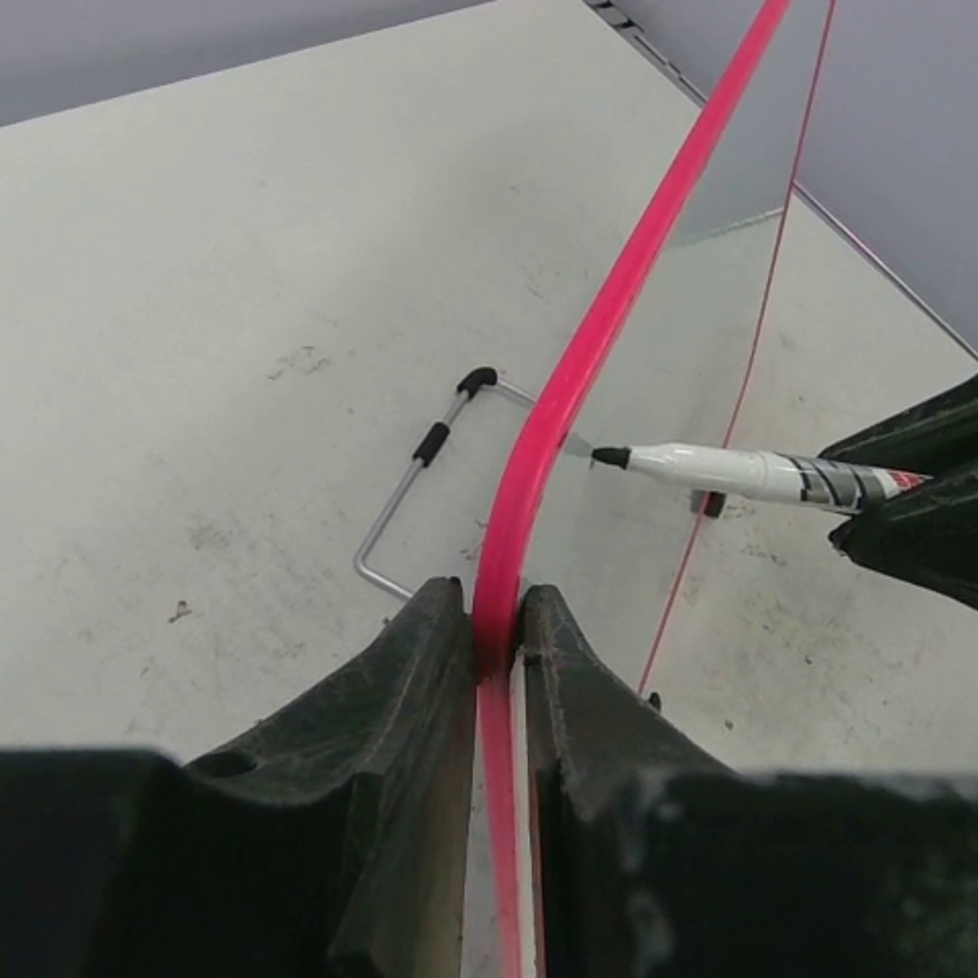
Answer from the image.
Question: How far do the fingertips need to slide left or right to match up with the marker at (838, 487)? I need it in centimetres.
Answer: The side offset from the fingertips to the marker at (838, 487) works out to 6.7cm to the right.

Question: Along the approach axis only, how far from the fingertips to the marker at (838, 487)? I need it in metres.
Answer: The approach depth from the fingertips to the marker at (838, 487) is about 0.032m.

